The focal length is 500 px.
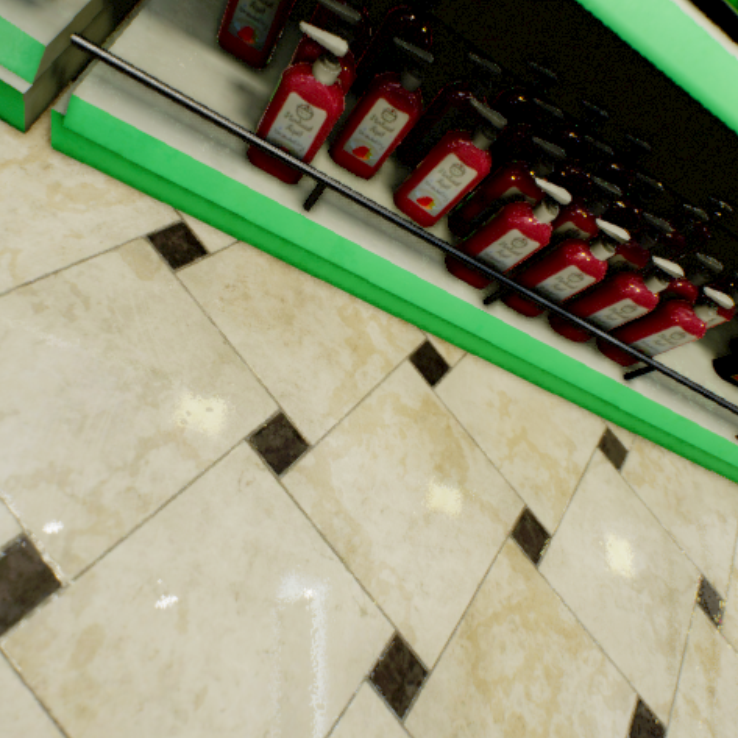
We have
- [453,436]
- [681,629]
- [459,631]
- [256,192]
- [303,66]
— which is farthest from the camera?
[681,629]

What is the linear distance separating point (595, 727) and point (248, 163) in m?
1.31

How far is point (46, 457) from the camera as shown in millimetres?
727

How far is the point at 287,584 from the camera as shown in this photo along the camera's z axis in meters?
0.86

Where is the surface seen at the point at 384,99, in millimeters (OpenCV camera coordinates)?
(29, -521, 926)

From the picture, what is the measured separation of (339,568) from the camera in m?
0.92

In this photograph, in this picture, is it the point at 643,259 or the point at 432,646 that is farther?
the point at 643,259

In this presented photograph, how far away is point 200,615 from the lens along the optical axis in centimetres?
77

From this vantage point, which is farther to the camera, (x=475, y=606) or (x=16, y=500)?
(x=475, y=606)

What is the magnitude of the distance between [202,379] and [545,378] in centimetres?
89

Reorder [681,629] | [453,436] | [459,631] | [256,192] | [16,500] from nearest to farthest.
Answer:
[16,500], [256,192], [459,631], [453,436], [681,629]

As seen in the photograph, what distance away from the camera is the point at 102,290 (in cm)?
85

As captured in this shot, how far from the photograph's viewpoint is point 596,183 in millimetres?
1055

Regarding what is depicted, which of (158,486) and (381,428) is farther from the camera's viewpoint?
(381,428)

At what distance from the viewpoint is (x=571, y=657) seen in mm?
1121

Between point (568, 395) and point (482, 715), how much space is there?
78 centimetres

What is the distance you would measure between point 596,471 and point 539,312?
1.59 ft

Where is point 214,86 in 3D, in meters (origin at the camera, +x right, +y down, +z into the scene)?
(-0.32, -0.58, 0.97)

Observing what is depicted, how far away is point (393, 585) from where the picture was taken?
3.15ft

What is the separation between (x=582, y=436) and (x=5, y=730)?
1.32 metres

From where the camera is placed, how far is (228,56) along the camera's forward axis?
3.34 ft

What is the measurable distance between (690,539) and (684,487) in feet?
0.49

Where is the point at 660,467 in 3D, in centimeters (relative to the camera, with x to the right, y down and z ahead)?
(84, 28, 155)
